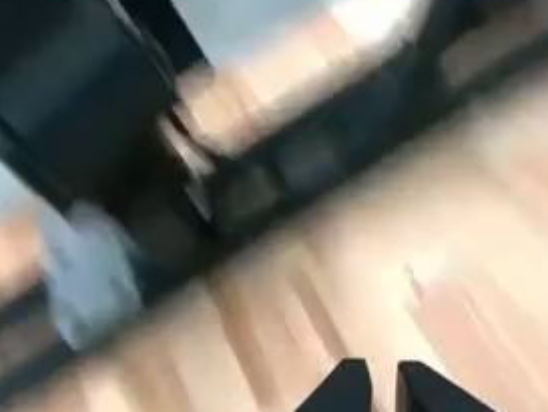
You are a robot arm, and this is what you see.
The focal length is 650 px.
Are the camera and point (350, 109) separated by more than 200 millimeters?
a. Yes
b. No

a.

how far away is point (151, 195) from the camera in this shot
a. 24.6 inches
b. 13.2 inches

b.

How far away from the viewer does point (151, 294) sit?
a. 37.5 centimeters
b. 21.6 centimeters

a.

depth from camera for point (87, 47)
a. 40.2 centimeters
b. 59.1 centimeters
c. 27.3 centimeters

c.

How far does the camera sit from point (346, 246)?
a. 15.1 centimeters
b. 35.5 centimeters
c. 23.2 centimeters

b.

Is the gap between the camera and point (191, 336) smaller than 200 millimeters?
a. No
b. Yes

a.

